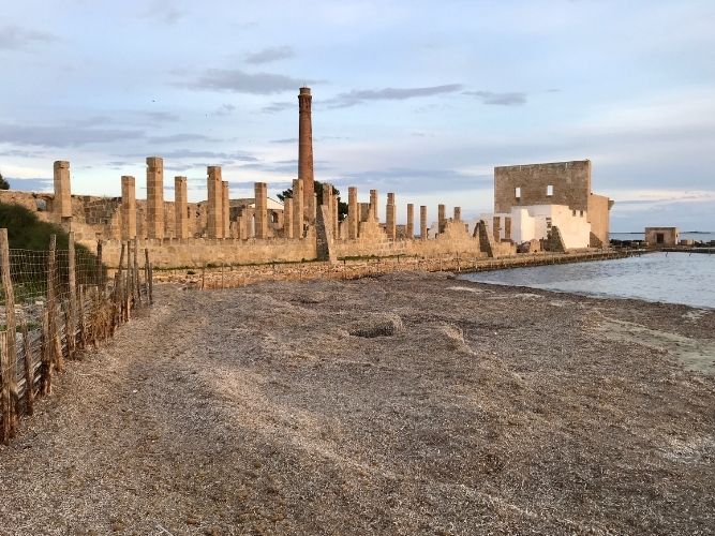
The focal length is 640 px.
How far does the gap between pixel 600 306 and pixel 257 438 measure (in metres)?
16.9

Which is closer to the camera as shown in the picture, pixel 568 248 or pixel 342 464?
pixel 342 464

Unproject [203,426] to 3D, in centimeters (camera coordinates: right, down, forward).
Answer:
(-151, 155, 626)

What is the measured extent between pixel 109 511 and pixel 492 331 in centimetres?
1062

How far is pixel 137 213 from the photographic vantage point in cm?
2810

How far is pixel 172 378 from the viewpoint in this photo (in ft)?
26.7

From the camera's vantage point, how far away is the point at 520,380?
8.99 metres

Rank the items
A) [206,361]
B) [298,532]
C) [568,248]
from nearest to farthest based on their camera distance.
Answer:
[298,532], [206,361], [568,248]

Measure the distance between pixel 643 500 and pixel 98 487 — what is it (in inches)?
169

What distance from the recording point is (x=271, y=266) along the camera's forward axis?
24143mm

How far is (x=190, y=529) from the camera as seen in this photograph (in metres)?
4.24

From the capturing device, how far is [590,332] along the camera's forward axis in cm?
1391

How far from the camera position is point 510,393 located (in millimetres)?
8194

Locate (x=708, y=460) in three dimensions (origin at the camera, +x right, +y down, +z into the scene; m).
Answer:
(3.48, 1.91, 6.34)

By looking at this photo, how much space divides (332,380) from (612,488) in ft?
13.5

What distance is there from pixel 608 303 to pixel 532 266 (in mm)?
24707

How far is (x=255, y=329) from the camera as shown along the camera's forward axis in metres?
12.4

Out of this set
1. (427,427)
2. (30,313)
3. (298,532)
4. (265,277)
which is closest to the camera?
(298,532)

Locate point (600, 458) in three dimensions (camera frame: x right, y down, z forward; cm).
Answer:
(233, 182, 611)

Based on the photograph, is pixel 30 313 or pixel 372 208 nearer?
pixel 30 313

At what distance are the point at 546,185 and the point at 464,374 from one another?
174ft

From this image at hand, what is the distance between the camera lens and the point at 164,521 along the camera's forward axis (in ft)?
14.1

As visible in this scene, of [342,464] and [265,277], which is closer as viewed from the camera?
[342,464]
